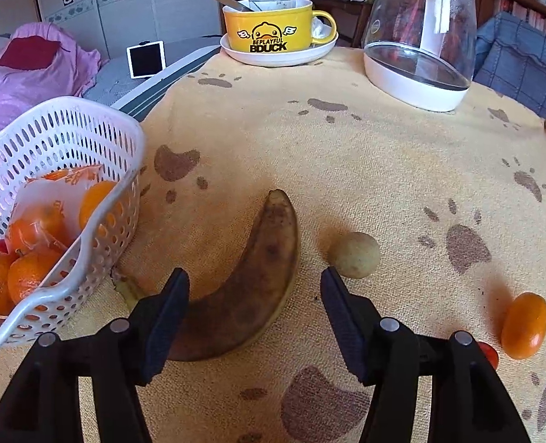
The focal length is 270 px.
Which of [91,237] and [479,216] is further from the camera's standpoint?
[479,216]

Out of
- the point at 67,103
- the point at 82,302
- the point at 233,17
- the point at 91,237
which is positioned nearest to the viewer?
the point at 91,237

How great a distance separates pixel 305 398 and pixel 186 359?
6.2cm

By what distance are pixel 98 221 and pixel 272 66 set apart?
0.319m

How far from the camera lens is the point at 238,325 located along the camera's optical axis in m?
0.125

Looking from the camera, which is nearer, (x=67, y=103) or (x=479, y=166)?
(x=67, y=103)

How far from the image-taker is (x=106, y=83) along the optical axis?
4.056 feet

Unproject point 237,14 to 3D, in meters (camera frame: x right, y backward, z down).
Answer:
(-0.042, -0.272, -0.271)

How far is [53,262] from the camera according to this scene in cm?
9.9

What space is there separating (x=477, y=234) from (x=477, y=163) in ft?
0.298

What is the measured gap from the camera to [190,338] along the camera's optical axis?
0.121 meters

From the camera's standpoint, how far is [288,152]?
8.12 inches

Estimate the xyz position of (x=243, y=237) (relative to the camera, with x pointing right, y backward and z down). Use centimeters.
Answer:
(-1.8, -16.6, 1.0)

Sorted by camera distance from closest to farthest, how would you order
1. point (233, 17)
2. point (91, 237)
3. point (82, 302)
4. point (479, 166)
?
1. point (91, 237)
2. point (82, 302)
3. point (479, 166)
4. point (233, 17)

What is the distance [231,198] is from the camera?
0.606 feet

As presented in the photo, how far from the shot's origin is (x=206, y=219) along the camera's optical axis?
0.174 metres

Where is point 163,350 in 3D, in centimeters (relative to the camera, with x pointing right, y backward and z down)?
(-3.6, -7.7, 4.4)

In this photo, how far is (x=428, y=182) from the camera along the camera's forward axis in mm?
189

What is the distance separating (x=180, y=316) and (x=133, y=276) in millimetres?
69

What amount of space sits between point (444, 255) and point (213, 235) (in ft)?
0.506

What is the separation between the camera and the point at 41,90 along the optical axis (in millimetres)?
810

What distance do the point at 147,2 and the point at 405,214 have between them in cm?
365.6

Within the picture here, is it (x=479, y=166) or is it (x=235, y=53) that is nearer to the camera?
(x=479, y=166)
